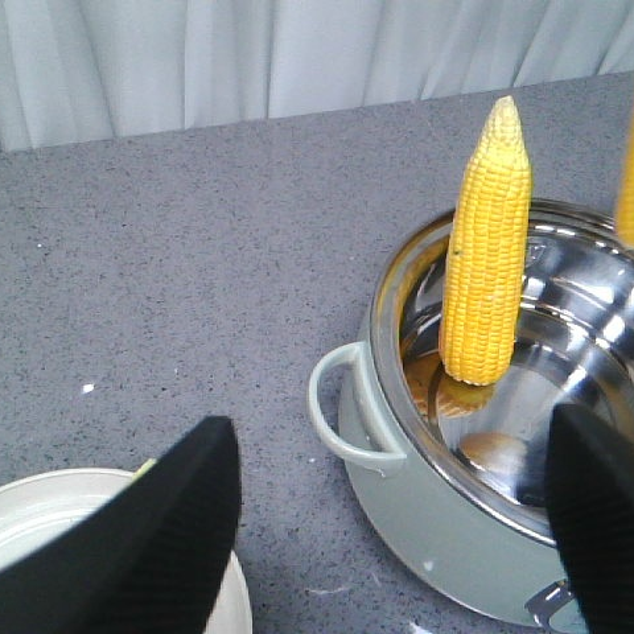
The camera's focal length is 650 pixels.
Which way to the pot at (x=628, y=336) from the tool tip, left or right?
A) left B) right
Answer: B)
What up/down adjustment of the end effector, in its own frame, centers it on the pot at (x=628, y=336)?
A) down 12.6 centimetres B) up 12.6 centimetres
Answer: A)
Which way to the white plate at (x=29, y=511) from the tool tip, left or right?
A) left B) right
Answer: A)
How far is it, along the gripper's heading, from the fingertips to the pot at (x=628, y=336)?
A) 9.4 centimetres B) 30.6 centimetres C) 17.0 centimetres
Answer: B)
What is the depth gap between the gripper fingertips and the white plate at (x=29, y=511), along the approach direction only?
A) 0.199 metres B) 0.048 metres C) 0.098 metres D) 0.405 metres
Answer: A)
